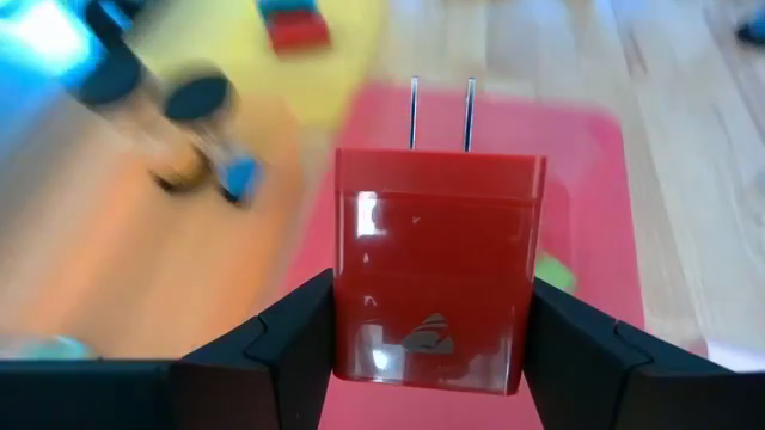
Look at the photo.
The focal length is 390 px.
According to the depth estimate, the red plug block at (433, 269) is 8 cm from the camera.
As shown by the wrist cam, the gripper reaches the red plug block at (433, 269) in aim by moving up.
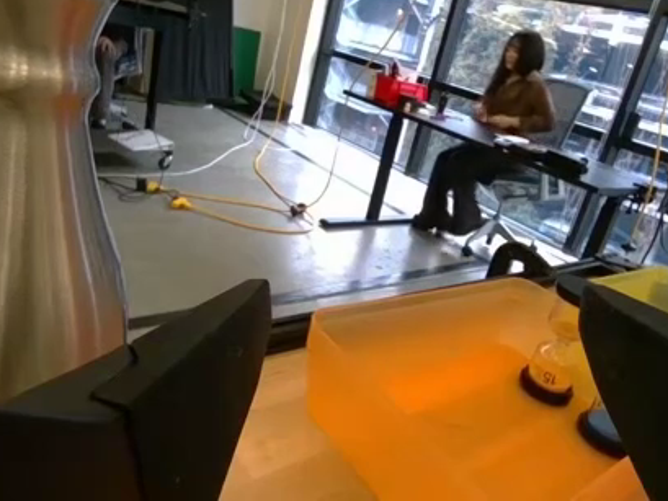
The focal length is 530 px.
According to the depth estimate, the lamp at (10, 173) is 14 cm from the camera.
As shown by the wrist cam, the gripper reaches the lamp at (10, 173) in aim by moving up.
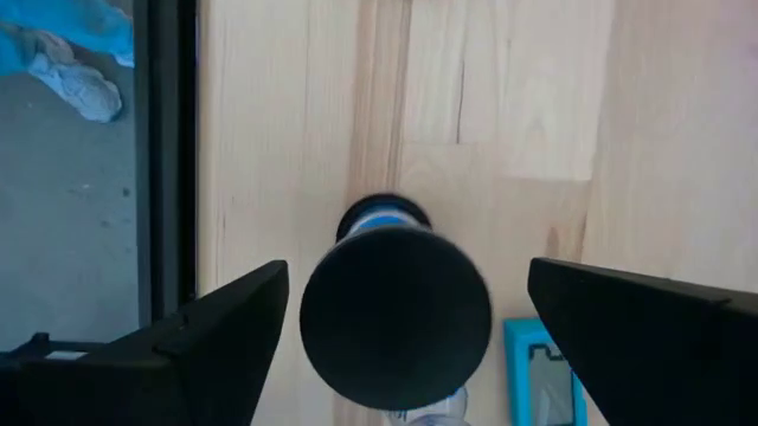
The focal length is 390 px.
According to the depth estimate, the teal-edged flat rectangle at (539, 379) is 19 cm from the camera.
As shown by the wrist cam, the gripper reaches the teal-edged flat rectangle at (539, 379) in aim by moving down.
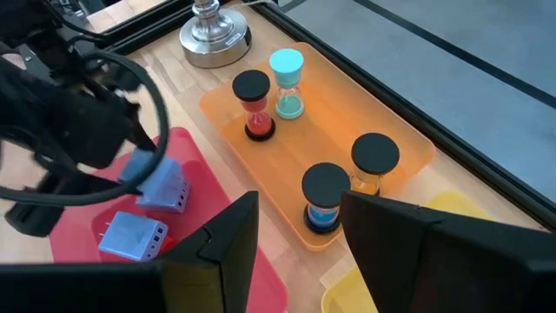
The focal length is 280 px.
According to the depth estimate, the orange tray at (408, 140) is 40 cm from the camera.
